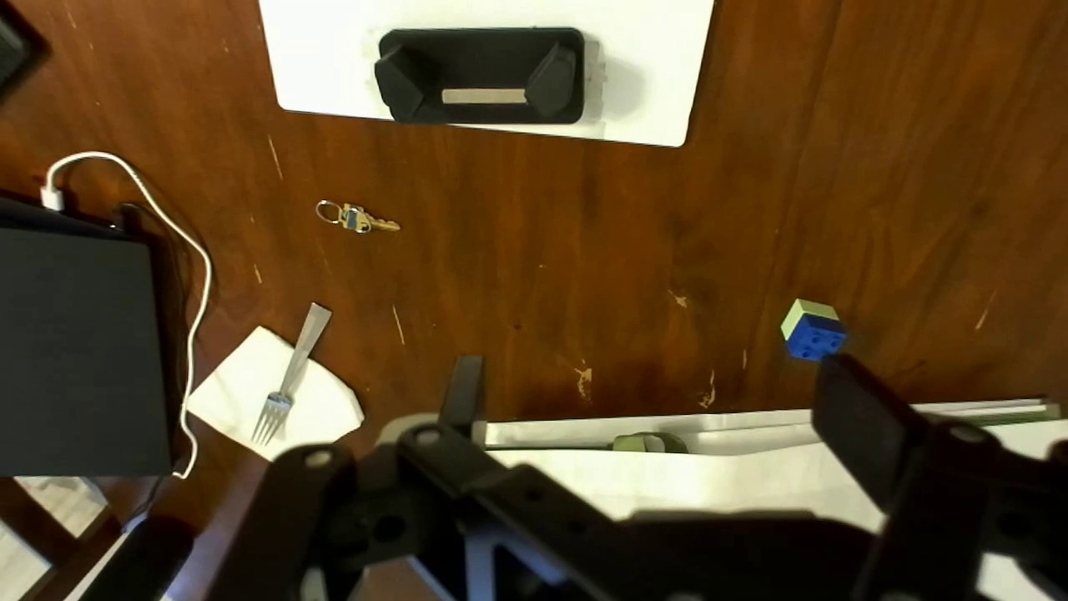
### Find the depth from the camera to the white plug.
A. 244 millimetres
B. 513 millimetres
B

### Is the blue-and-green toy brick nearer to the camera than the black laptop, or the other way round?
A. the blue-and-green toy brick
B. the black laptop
A

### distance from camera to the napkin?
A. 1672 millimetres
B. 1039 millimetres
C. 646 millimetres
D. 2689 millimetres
C

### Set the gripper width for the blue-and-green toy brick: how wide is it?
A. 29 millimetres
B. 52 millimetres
B

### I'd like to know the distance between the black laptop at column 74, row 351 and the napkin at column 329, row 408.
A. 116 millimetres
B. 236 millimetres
B

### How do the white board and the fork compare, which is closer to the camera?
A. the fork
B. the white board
B

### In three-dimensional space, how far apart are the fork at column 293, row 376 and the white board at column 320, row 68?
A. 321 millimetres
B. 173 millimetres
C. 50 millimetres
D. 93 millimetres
A

